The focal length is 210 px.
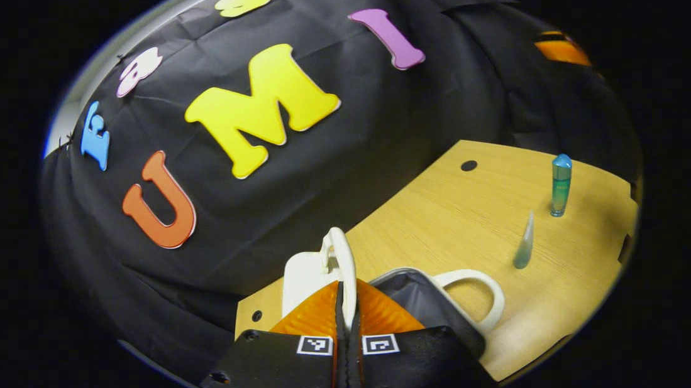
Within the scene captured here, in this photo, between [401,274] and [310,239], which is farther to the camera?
[310,239]

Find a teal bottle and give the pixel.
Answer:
[561, 184]

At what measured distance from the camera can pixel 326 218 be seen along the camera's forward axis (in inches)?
20.99

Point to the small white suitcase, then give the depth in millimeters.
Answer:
[432, 301], 260 millimeters

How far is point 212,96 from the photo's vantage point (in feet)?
1.16

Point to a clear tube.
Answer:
(524, 242)

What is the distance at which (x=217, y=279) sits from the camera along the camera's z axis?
50.1cm

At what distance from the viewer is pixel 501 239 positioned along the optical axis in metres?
0.28

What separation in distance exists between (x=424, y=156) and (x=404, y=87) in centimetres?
23.6

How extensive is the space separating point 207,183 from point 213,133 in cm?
14.3

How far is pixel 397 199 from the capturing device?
579 mm

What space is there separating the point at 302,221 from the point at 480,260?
430 millimetres

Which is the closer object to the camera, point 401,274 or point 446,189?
point 401,274

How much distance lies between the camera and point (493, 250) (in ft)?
0.91

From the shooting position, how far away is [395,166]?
0.54 meters

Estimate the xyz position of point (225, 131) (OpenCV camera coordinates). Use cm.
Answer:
(-28.8, -17.1, 39.4)

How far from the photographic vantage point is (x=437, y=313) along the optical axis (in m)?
0.23

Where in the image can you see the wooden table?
(451,219)

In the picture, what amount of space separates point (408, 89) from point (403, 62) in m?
0.10

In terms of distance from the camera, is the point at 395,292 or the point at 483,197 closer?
the point at 395,292

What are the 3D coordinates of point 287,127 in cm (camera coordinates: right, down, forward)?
(-13.8, -17.9, 43.3)
